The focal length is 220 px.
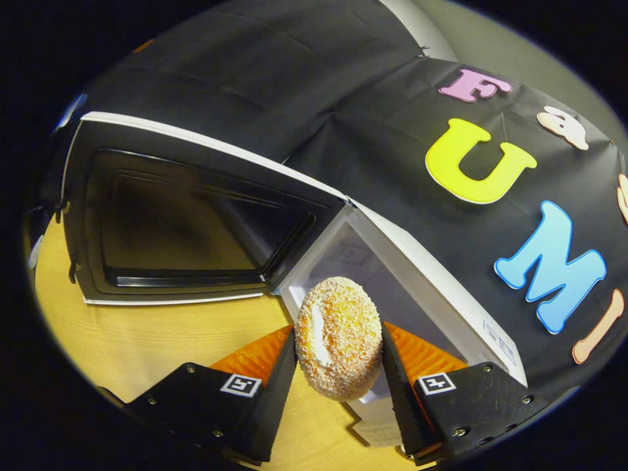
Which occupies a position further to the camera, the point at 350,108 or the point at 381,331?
the point at 350,108

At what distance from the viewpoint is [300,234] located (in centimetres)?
28.8

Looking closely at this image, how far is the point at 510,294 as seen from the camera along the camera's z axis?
1.105 feet

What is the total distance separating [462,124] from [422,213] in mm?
417

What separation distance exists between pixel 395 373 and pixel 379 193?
64.7cm

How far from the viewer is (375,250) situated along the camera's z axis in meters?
0.242

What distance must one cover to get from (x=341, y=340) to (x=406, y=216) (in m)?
0.559

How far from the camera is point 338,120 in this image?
2.675 feet

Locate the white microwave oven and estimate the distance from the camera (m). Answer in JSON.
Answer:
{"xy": [415, 275], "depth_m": 0.198}

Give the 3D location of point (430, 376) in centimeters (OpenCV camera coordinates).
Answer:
(4.7, 6.7, 5.8)

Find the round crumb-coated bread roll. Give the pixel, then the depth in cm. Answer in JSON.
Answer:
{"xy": [339, 336], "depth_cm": 10.9}

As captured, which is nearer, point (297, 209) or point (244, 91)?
point (297, 209)

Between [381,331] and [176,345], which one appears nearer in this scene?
[381,331]

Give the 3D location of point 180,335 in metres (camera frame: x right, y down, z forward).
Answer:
(-0.173, 0.139, 0.197)

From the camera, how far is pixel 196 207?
0.162 m

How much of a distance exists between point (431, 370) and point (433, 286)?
0.131 metres

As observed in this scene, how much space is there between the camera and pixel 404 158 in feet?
2.019

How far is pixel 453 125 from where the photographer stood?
20.23 inches

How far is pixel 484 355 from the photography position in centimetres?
11.4
